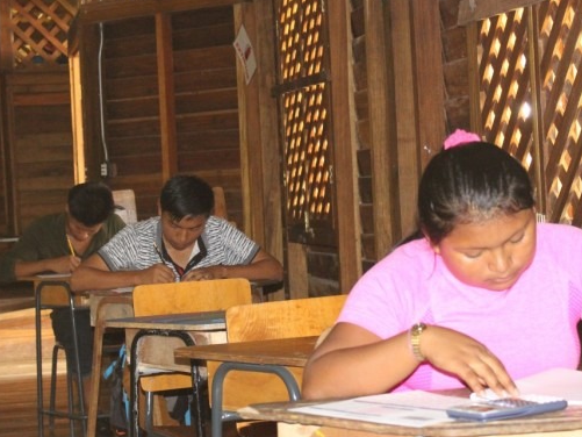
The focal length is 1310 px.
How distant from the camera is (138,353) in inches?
141

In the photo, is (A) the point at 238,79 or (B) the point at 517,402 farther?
(A) the point at 238,79

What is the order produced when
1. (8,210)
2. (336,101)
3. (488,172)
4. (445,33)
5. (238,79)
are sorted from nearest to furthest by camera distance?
1. (488,172)
2. (445,33)
3. (336,101)
4. (238,79)
5. (8,210)

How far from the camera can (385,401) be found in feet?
5.43

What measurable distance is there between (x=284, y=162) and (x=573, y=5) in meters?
3.19

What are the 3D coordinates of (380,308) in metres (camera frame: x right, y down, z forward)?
(0.14, 0.14, 2.05)

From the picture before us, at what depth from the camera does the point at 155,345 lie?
354 cm

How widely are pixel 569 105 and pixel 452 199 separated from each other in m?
1.42

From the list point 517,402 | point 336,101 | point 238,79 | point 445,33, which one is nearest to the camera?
point 517,402

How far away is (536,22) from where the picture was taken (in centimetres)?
344

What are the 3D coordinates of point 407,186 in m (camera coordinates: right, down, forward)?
(0.39, -0.11, 4.37)

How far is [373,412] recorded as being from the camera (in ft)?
5.13

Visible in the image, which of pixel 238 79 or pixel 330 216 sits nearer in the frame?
pixel 330 216

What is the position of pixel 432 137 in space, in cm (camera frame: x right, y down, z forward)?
(45, -26, 422)

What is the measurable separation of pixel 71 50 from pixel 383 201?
594cm

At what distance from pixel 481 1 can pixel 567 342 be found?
1.82 meters

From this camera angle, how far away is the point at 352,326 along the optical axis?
2.04 metres

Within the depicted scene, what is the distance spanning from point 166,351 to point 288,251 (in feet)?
9.62

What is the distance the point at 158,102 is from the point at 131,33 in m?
0.47

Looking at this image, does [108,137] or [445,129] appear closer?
[445,129]

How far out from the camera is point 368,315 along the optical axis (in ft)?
6.71

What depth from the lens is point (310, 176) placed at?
19.0 ft

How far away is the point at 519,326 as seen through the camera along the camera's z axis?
209 centimetres
